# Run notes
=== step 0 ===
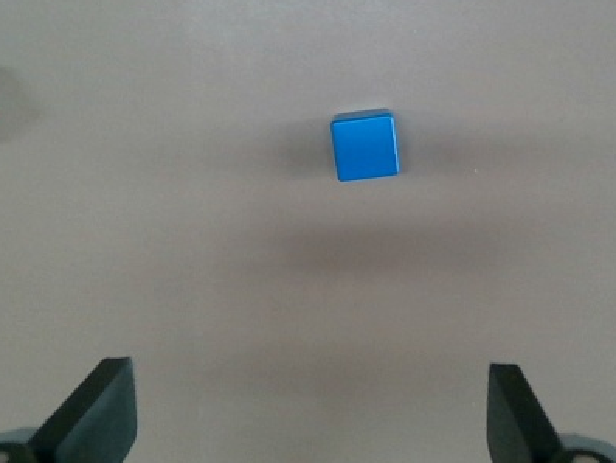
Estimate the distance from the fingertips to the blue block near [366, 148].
32.5 centimeters

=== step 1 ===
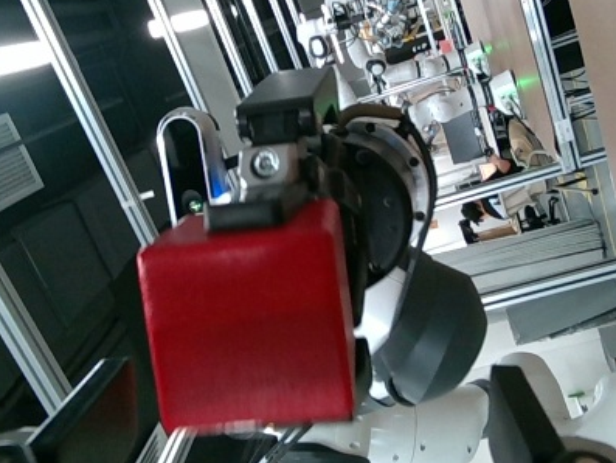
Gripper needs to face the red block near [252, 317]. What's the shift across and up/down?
left 0.9 centimeters; up 3.6 centimeters

